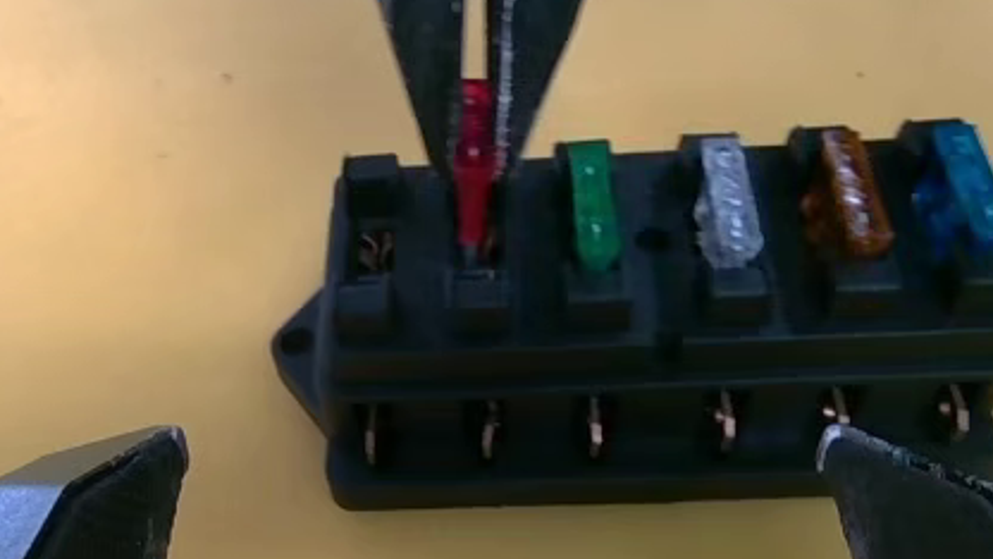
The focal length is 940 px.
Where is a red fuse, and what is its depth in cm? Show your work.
Position in the image: (476, 168)
Edge pixels: (475, 80), (475, 249)
Apparent span = 249 - 80 = 169 px
True span ≈ 2.2 cm
Depth = focal length × true span / apparent span = 940 × 2.2 / 169 = 12.2 cm
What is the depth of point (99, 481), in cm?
8.0
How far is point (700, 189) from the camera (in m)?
0.130
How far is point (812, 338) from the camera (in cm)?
12.3
